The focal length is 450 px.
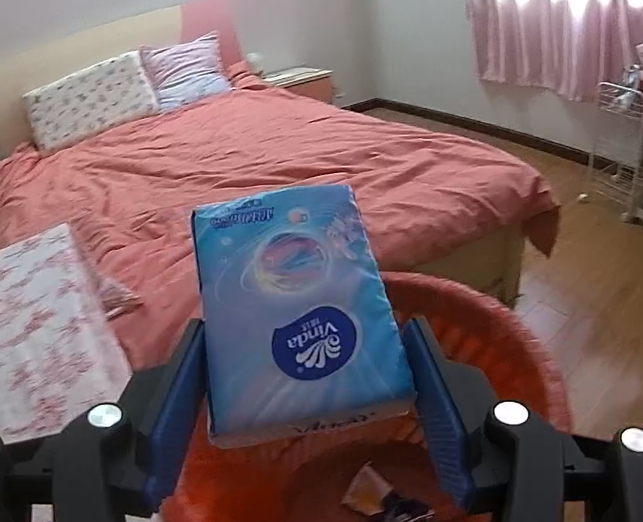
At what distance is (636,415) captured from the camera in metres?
0.922

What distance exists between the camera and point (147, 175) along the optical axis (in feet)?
4.810

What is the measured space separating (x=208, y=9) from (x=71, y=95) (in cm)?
99.1

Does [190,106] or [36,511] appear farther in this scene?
[190,106]

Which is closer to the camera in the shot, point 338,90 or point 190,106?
point 190,106

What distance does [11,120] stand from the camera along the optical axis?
188.4 centimetres

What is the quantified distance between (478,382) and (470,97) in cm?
292.1

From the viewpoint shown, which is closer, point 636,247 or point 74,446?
point 74,446

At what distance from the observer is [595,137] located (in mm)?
1977

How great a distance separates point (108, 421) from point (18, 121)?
2540mm

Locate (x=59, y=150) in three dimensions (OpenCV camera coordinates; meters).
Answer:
(-1.305, -0.530, 1.895)

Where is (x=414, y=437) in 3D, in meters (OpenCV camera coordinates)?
(0.106, 0.203, 0.475)

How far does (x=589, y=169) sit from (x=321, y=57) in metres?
1.979

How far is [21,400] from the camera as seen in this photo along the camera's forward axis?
0.955 feet

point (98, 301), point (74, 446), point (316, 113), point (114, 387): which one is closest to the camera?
point (74, 446)

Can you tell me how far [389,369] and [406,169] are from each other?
1105 mm

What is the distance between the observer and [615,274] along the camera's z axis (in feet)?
4.569

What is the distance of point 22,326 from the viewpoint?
371 mm

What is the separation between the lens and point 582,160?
214.4 centimetres

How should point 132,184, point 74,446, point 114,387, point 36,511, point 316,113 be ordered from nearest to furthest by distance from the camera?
point 74,446 → point 36,511 → point 114,387 → point 132,184 → point 316,113

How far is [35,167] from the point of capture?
1741 mm

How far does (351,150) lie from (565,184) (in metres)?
1.323

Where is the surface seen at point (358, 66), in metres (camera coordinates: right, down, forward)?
(0.285, -1.461, 3.141)
